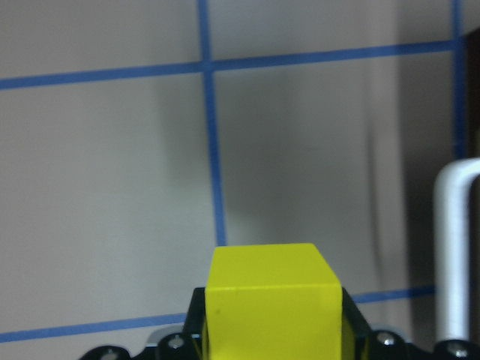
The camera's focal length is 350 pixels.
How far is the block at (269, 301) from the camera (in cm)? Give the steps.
Physical span ≈ 5.1 cm
Edges: (205, 301), (341, 301)
Span in pixels = 341 - 205 = 136 px
Distance = focal length × physical span / span in pixels = 350 × 5.1 / 136 = 13.1 cm
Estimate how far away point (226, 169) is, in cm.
33.8
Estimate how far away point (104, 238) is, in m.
0.337
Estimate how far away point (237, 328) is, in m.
0.130
